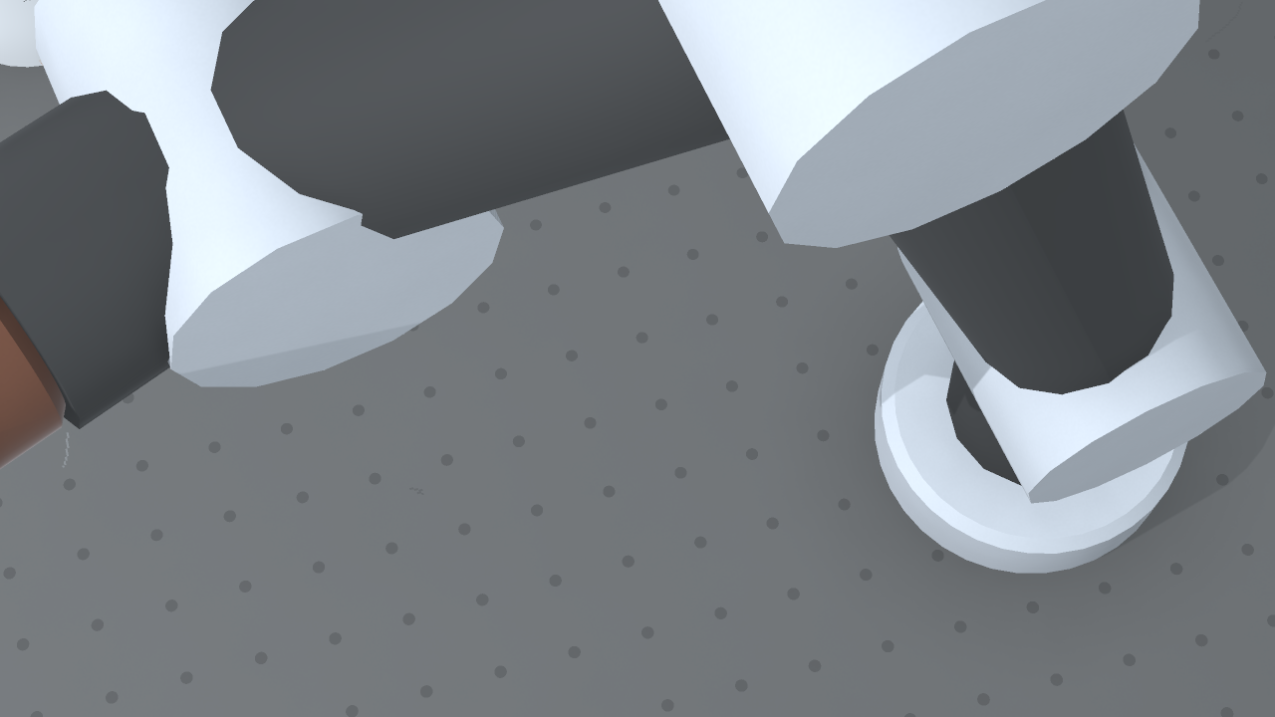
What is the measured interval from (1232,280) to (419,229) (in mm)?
425

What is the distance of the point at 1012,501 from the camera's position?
2.533ft

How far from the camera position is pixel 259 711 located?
788 mm

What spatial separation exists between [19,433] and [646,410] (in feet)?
1.154

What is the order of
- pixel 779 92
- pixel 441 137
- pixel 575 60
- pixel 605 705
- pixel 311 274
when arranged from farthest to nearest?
pixel 605 705 → pixel 311 274 → pixel 441 137 → pixel 575 60 → pixel 779 92

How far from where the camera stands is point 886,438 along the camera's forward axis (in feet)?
2.577

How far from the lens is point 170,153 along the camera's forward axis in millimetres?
492

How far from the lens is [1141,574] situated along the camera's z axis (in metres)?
0.800

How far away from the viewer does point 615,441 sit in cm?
81.6

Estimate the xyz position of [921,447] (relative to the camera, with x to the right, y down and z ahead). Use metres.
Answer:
(0.093, 0.029, 0.778)

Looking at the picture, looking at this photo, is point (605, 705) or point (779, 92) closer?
point (779, 92)

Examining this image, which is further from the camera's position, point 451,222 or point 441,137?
point 451,222

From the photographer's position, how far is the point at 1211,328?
671mm

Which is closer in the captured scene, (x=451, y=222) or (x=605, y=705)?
(x=451, y=222)

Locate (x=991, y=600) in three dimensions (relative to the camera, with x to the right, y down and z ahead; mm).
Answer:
(118, 81, 797)

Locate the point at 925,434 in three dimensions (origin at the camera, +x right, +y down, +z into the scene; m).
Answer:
(0.094, 0.025, 0.780)

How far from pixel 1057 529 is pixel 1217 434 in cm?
8.3

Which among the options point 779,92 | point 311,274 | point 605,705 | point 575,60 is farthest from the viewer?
point 605,705

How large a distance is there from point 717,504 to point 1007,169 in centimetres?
40.7

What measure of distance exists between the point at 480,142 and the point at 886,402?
1.198 feet

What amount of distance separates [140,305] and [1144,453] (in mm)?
338

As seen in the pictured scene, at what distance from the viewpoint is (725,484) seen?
81.1 cm

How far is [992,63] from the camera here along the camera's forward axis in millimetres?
362
